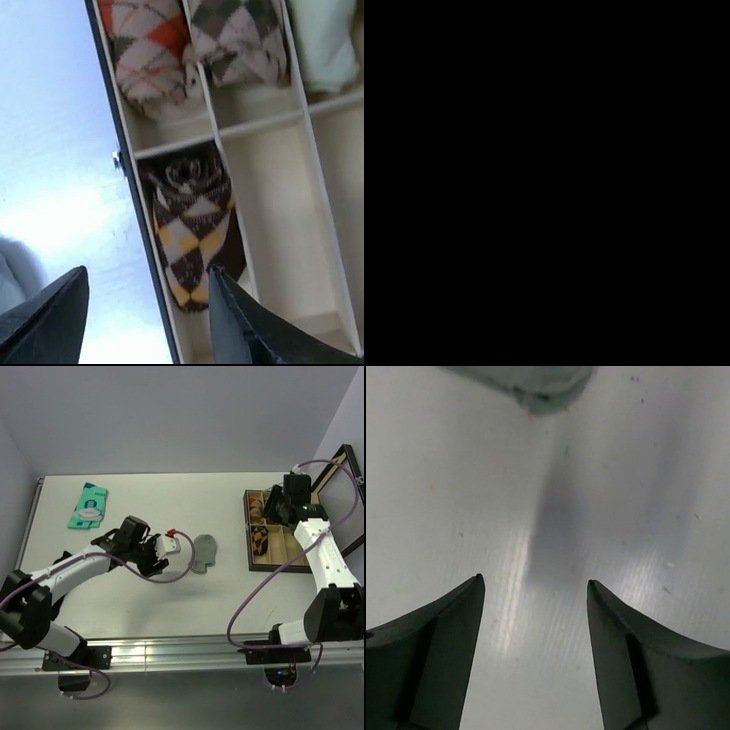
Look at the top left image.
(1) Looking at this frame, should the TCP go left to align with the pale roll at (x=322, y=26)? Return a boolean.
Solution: False
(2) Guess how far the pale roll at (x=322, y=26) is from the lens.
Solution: ~0.27 meters.
